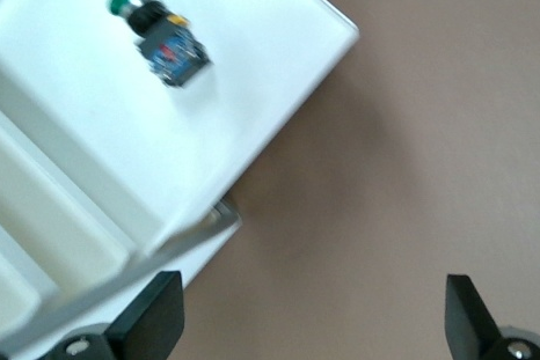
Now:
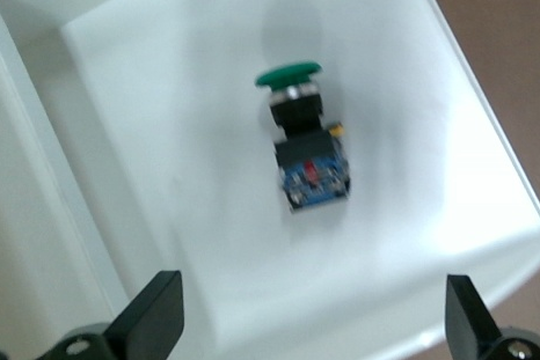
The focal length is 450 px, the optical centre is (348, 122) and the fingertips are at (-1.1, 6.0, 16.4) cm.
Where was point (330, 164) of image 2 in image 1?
[176, 40]
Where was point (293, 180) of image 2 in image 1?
[158, 63]
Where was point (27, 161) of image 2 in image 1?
out of view
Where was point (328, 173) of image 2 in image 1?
[177, 46]
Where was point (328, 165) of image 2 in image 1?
[175, 41]
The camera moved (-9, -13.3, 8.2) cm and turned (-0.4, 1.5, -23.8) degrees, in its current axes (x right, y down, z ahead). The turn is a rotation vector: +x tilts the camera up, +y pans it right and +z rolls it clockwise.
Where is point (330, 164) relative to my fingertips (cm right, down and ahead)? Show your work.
Same point in image 1: (176, 40)
Lens distortion: small
Without the rotation = (176, 40) rotated by (0.4, -1.5, 23.8) degrees = (211, -30)
Parallax in y = -30 - 164 = -194 px
Pixels from centre = -30 - 122 = -152 px
Depth = (focal length * move down - pixels from centre * move ahead) / parallax = (450 * (-13.3) - (-152) * 8.2) / (-194) = (-5985 - (-1246.4)) / (-194) = -4738.6 / (-194) = 24.4 cm
Right of the camera = (x - centre x) * depth / focal length = (330 - 348) * 24.4 / 450 = -1.0 cm
Down from the camera = (y - centre y) * depth / focal length = (164 - 122) * 24.4 / 450 = 2.3 cm
From the fingertips = (right, down, depth) - fingertips = (-1.0, 2.3, 24.4) - (-1.1, 6.0, 16.4) = (0.1, -3.7, 8.0) cm
Would the fingertips close on that exact spot? no
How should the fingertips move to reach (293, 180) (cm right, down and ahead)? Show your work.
Same point in image 1: (158, 63)
Lens distortion: small
Without the rotation = (158, 63) rotated by (0.4, -1.5, 23.8) degrees = (185, -16)
Parallax in y = -16 - 180 = -196 px
Pixels from centre = -16 - 122 = -138 px
Depth = (focal length * move down - pixels from centre * move ahead) / parallax = (450 * (-13.3) - (-138) * 8.2) / (-196) = (-5985 - (-1131.6)) / (-196) = -4853.4 / (-196) = 24.8 cm
Right of the camera = (x - centre x) * depth / focal length = (293 - 348) * 24.8 / 450 = -3.0 cm
Down from the camera = (y - centre y) * depth / focal length = (180 - 122) * 24.8 / 450 = 3.2 cm
From the fingertips = (right, down, depth) - fingertips = (-3.0, 3.2, 24.8) - (-1.1, 6.0, 16.4) = (-1.9, -2.8, 8.4) cm
Would the fingertips close on that exact spot? no
